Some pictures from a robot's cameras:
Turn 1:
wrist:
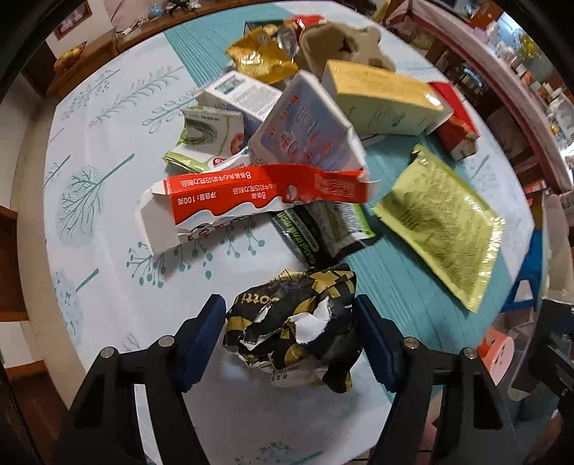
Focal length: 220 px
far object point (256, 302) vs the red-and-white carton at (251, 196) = red-and-white carton at (251, 196)
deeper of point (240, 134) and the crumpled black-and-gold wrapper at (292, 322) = point (240, 134)
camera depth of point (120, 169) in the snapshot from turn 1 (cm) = 15.4
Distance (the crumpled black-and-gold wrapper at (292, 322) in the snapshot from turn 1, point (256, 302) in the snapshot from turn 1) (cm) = 2.0
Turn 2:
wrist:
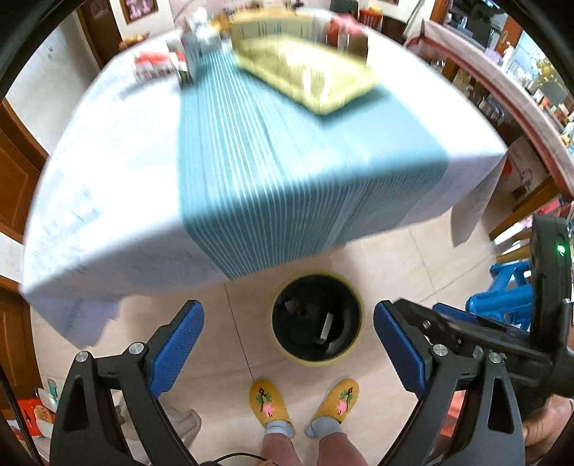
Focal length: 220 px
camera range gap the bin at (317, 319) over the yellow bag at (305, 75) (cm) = 50.6
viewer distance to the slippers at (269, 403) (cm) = 56.5
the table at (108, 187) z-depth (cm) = 13.5
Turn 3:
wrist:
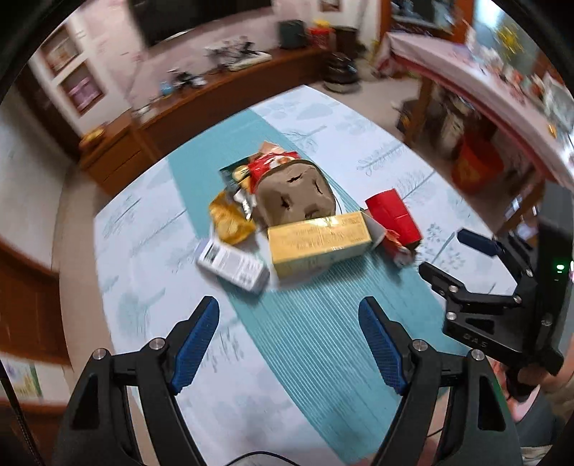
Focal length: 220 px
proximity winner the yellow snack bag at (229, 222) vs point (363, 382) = point (363, 382)
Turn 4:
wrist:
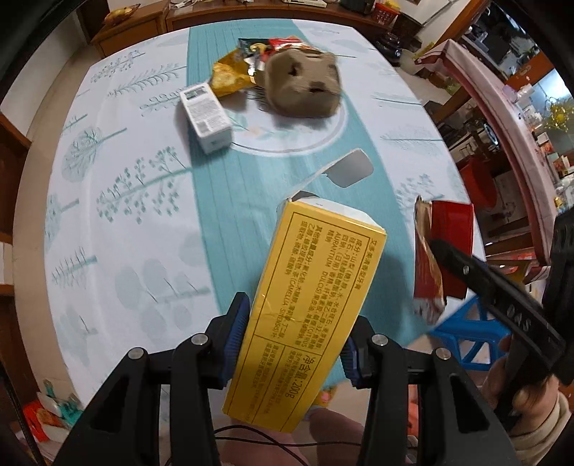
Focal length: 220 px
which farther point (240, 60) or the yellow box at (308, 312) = point (240, 60)
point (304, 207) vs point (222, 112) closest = point (304, 207)
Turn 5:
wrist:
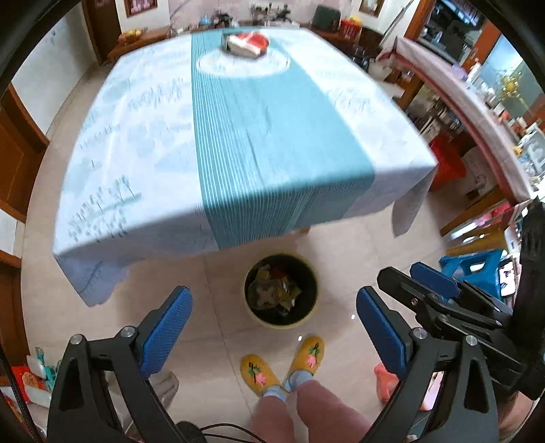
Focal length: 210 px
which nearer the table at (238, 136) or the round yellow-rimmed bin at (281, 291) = table
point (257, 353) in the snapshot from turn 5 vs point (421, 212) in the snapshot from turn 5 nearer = point (257, 353) in the snapshot from turn 5
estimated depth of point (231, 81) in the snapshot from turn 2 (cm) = 18.2
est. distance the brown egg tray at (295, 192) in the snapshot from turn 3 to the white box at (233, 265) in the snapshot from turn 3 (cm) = 11.4
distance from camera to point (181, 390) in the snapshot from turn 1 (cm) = 5.7
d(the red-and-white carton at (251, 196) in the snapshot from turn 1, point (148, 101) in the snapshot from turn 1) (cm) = 18.2
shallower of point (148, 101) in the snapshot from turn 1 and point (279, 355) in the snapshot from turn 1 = point (279, 355) in the snapshot from turn 1
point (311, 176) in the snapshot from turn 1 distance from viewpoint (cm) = 11.2
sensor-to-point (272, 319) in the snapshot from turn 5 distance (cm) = 67.2
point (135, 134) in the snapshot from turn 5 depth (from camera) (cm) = 23.7
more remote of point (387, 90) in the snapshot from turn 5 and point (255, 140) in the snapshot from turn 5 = point (387, 90) in the snapshot from turn 5
